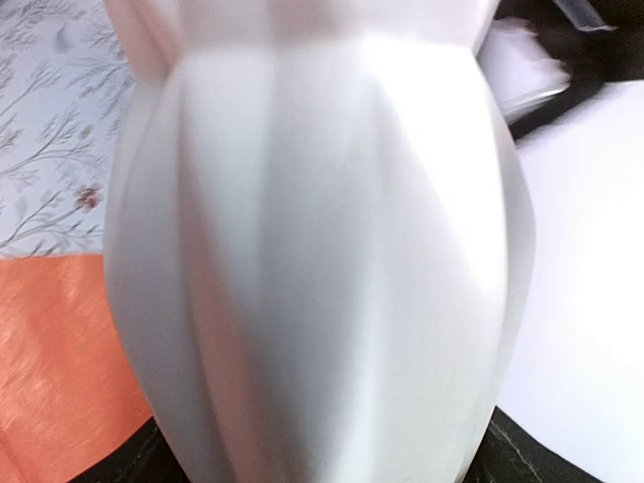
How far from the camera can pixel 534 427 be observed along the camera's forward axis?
16.75 inches

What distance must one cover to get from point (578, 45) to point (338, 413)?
12.8cm

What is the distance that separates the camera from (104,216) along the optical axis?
198mm

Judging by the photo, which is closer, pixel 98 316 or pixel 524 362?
pixel 98 316

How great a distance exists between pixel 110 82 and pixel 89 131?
55mm

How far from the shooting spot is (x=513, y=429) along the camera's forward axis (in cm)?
6.6

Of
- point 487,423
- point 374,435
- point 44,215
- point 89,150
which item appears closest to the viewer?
point 374,435

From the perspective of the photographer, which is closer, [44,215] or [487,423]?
[487,423]

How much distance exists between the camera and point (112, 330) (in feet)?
0.579

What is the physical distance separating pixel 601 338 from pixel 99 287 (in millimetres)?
648

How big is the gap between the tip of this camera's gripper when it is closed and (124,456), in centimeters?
5.9

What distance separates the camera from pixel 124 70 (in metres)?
0.234

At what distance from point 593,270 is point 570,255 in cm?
5.1

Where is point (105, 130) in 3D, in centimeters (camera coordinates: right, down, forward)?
(-16.3, -8.2, 21.1)

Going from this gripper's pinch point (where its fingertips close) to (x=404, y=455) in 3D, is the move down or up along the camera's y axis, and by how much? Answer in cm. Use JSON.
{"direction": "up", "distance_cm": 2.2}

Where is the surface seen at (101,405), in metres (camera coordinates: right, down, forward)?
(-0.128, 0.095, 0.153)

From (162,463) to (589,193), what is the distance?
0.699 m

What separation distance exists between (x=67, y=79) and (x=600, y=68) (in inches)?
12.21

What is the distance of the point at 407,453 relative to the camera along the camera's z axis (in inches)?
1.61

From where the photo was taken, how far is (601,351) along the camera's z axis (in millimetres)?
406

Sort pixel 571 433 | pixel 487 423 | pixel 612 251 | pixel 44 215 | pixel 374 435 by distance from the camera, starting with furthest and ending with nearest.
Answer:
pixel 612 251 > pixel 571 433 > pixel 44 215 > pixel 487 423 > pixel 374 435

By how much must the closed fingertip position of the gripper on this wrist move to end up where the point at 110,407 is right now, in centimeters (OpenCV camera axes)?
(-12.6, 4.5, 6.4)

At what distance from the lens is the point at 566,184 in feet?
1.736

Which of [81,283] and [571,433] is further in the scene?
[571,433]

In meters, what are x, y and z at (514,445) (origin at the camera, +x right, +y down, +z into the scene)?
(0.045, 0.048, 0.061)

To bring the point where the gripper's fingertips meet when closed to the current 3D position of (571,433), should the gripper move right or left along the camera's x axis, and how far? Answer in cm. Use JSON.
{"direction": "right", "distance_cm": 39.4}

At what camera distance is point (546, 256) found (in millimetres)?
515
